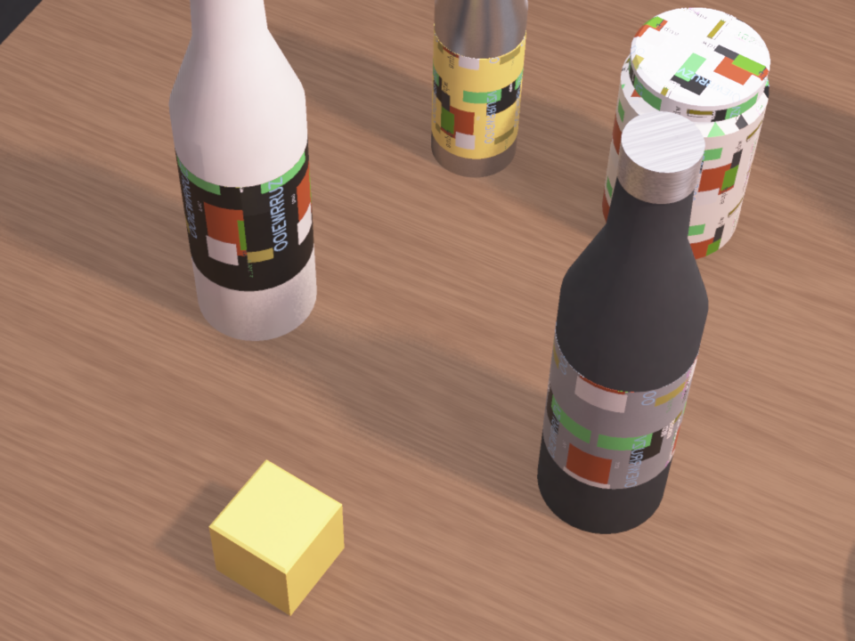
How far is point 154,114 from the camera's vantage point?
36.77 inches

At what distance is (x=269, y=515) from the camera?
0.736 m

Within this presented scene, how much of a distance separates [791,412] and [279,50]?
302 mm

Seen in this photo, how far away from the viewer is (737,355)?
0.842m

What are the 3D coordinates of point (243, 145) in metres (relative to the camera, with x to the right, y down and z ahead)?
(-0.079, -0.075, 0.731)

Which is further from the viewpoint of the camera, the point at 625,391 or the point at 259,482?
the point at 259,482

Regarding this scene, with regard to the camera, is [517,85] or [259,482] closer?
[259,482]

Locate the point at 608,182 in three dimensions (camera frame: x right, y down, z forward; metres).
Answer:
(0.092, -0.070, 0.866)

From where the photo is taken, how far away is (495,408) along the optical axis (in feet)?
2.694

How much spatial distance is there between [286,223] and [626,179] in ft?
0.704

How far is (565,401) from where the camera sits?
2.352 feet

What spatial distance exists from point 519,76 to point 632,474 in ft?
0.767

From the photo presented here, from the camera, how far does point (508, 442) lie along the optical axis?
0.809 metres

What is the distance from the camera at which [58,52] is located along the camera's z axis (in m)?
0.962

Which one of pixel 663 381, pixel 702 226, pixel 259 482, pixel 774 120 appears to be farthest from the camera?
pixel 774 120

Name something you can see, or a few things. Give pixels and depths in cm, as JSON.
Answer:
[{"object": "cube", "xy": [277, 537], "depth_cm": 73.0}]

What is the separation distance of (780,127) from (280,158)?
32.2 centimetres

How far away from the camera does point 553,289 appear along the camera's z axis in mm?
865
